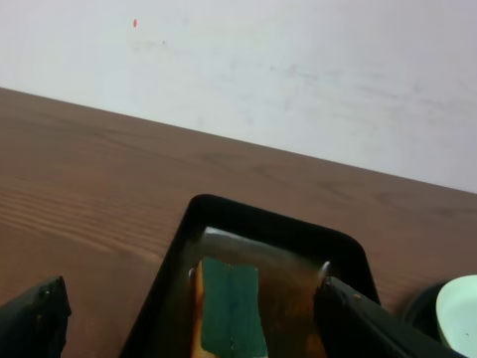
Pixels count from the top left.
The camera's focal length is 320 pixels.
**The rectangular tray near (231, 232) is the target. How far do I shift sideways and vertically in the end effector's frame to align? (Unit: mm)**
44 mm to the right, then 147 mm down

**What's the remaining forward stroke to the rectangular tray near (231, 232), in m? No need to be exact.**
About 0.24 m

